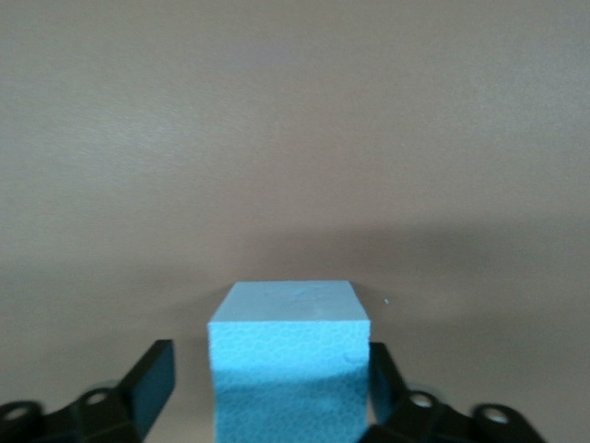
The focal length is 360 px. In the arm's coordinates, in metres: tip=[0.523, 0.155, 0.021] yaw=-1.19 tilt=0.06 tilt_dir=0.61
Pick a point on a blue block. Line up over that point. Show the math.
Blue block: pixel (288, 354)
Where the gripper would land: (273, 352)
Error right in the picture ≈ 0.008 m
Error up in the picture ≈ 0.015 m
Picture right, in the arm's axes = (cos(yaw), sin(yaw)) = (cos(-1.19), sin(-1.19)) = (0.372, -0.928)
Picture up, in the arm's axes = (-sin(yaw), cos(yaw)) = (0.928, 0.372)
Move = error right × picture right + error up × picture up = 0.008 × (0.372, -0.928) + 0.015 × (0.928, 0.372) = (0.017, -0.002) m
Goal = tip + move = (0.523, 0.155) + (0.017, -0.002) = (0.540, 0.153) m
Length of the move = √(0.017² + (-0.002)²) = 0.017 m
Lined up before moving (within 0.02 m)? 0.017 < 0.02, so yes
